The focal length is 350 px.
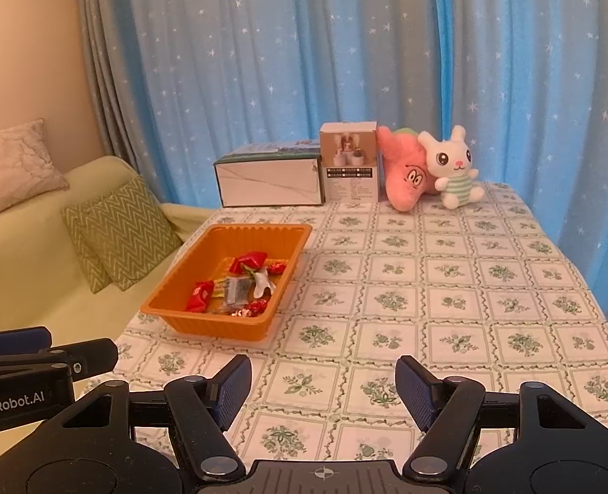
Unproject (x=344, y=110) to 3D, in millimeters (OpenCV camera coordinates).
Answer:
(125, -442, 1092)

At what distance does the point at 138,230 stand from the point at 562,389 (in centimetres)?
147.4

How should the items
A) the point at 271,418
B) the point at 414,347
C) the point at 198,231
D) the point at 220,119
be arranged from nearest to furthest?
the point at 271,418 < the point at 414,347 < the point at 198,231 < the point at 220,119

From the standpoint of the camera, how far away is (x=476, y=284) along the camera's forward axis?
0.556m

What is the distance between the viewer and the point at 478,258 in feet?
2.024

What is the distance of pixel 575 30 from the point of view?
624 millimetres

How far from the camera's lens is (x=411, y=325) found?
19.62 inches

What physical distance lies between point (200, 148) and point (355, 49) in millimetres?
796

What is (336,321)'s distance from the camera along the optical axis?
1.744 ft

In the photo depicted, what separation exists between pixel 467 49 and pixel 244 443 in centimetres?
100.2

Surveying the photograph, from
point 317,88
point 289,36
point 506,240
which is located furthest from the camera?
point 317,88

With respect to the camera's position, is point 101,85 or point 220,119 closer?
point 220,119

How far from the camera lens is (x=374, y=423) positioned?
1.208 feet

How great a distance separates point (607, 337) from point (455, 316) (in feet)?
0.864

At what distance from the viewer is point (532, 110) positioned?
82.6 cm

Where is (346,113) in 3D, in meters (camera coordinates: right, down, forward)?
(0.131, -0.434, 1.094)

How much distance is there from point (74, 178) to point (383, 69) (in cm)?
131.6

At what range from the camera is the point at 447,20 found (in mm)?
768

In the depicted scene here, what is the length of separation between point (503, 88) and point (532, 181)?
0.313m

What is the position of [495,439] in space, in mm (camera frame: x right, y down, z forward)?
(196, 195, 289)

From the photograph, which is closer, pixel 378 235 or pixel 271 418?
pixel 271 418

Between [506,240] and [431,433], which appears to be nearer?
[431,433]

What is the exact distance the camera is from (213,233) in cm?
71.0
